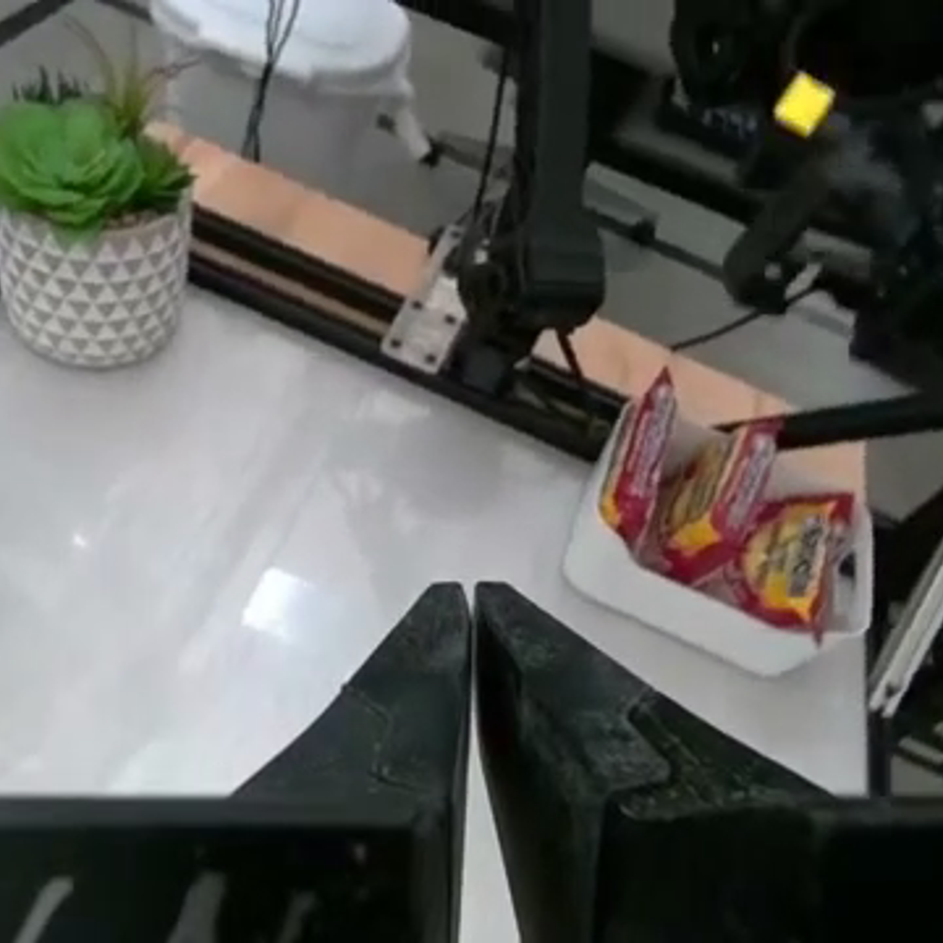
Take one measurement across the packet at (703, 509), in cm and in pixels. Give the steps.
Real size ≈ 12.2 cm
Edge pixels: (670, 578), (746, 425)
Size in pixels = √((746 − 670)² + (578 − 425)²) = 171 px
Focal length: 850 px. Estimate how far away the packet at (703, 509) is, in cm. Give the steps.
Distance from the camera = focal length × real size / size in pixels = 850 × 12.2 / 171 = 60.6 cm
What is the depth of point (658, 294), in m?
2.228
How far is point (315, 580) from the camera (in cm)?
57.2
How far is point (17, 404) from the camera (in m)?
0.597
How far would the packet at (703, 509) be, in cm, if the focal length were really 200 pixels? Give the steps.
Distance from the camera = focal length × real size / size in pixels = 200 × 12.2 / 171 = 14.3 cm
